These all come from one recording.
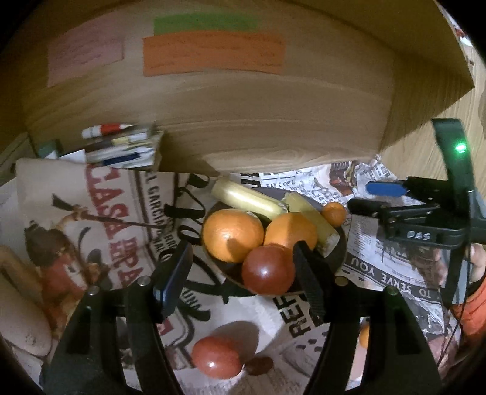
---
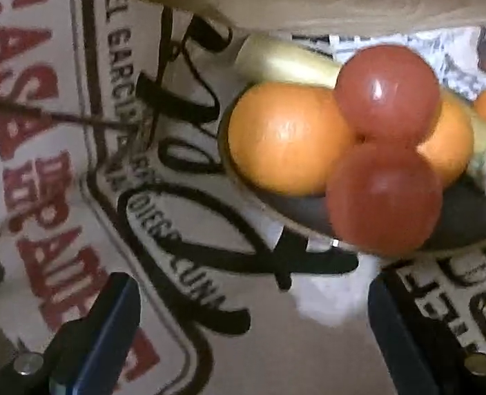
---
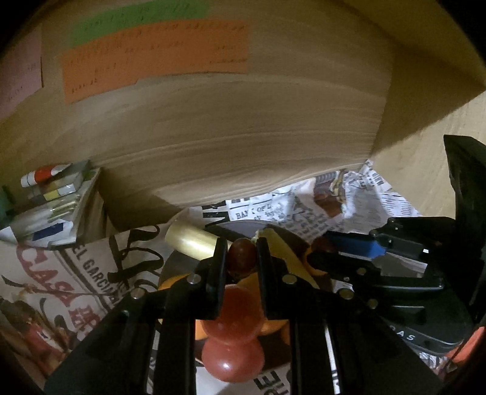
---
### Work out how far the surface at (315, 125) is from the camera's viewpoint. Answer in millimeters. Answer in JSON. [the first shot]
{"result_mm": 314}

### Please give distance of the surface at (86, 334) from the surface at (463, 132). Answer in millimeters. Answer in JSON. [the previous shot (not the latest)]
{"result_mm": 186}

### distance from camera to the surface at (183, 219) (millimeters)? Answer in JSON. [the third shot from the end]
{"result_mm": 255}

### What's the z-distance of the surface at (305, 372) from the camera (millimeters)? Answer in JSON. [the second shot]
{"result_mm": 164}

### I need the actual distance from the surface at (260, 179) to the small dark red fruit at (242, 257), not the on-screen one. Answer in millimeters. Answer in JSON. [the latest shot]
{"result_mm": 184}

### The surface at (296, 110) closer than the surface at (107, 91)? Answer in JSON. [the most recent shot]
{"result": false}

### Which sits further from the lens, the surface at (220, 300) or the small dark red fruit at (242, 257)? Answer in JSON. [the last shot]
{"result": "small dark red fruit at (242, 257)"}

